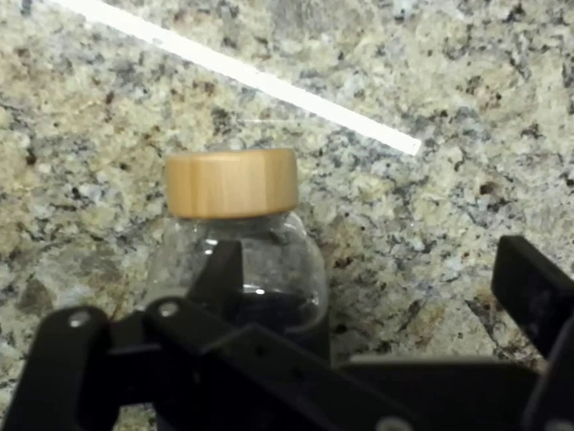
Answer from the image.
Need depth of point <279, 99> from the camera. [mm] It's 226 mm away.
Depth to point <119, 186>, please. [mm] The depth is 221 mm.
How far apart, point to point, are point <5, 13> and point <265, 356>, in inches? 7.9 in
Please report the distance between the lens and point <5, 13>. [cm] 20.6 cm from the camera.
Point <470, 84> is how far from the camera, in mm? 236 mm from the camera.
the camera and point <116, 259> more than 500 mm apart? No.
